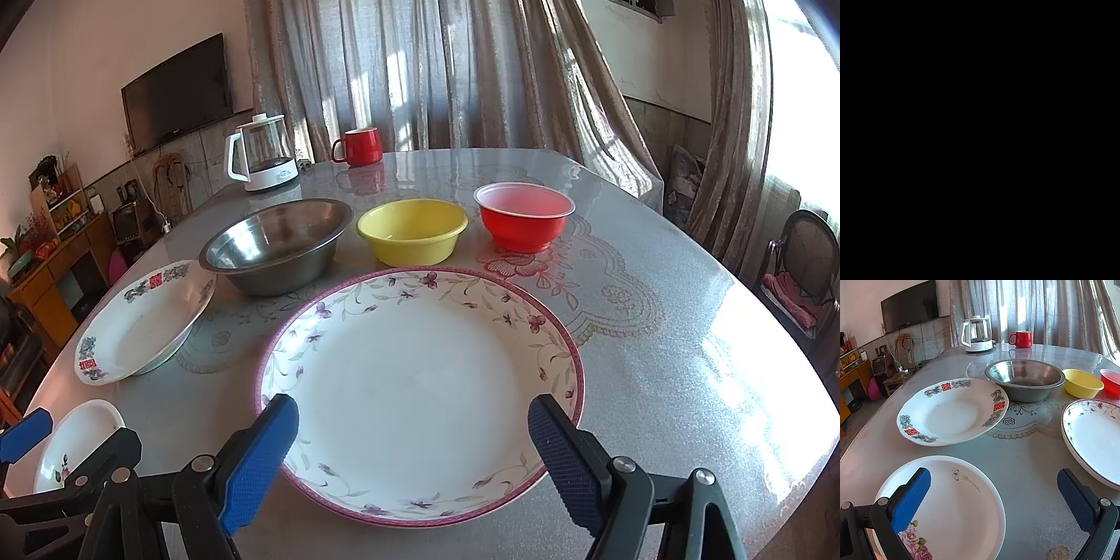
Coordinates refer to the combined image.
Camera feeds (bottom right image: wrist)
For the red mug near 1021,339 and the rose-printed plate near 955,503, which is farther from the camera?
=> The red mug is further away.
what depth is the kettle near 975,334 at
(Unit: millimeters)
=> Roughly 615 millimeters.
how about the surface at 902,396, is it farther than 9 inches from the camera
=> yes
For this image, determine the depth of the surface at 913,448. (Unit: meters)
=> Around 0.234 meters.
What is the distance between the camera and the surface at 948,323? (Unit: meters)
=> Depth: 1.695 meters.
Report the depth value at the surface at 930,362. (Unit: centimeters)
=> The depth is 63.0 centimeters.
